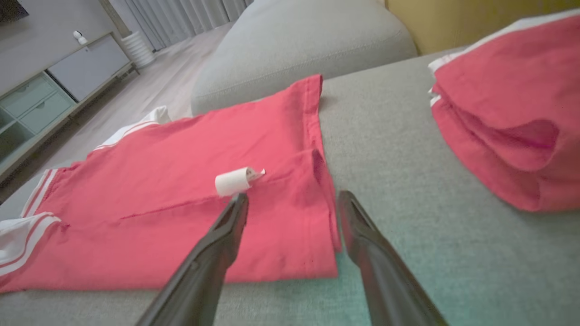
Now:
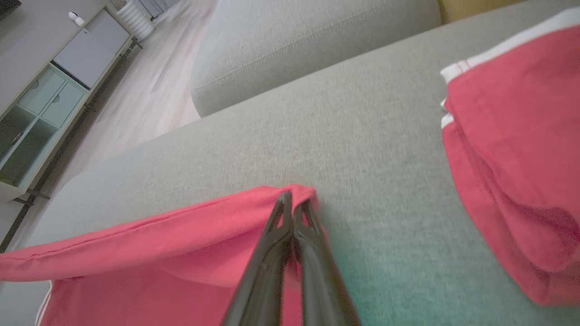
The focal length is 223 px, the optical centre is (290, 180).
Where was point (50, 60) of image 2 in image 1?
[45, 69]
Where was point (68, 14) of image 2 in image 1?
[72, 32]
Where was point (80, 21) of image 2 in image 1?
[83, 41]
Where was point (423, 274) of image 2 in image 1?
[426, 207]
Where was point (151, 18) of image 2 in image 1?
[153, 50]
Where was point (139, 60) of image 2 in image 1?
[134, 84]
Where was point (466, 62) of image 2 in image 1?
[449, 56]
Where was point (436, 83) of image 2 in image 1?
[422, 82]
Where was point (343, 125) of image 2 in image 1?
[345, 109]
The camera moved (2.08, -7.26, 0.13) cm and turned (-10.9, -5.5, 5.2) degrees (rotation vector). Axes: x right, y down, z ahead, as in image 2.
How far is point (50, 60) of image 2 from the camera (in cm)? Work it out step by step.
Match in image 1: (45, 69)
Lens distortion: too large to triangulate
Depth by eye ≈ 165.1 cm
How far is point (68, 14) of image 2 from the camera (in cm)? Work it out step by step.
Match in image 1: (72, 32)
Lens distortion: too large to triangulate
Depth by eye ≈ 212.2 cm
